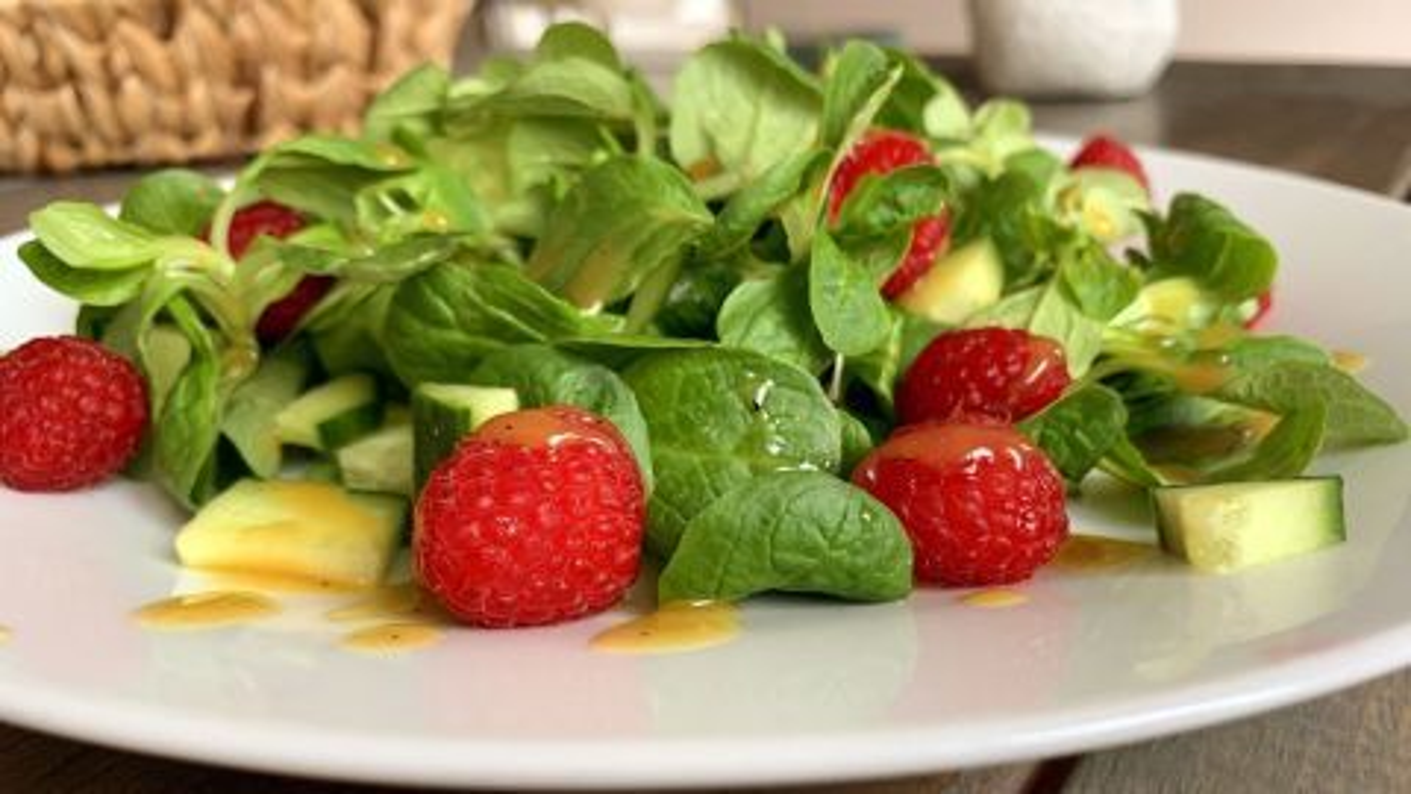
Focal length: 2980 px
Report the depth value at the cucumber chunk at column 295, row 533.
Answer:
29.6cm
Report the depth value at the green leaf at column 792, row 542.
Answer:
27.4cm
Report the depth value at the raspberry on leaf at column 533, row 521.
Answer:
27.2cm
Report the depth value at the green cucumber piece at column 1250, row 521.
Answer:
27.7cm
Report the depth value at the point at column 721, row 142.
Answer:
34.9cm
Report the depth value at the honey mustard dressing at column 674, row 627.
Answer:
26.7cm
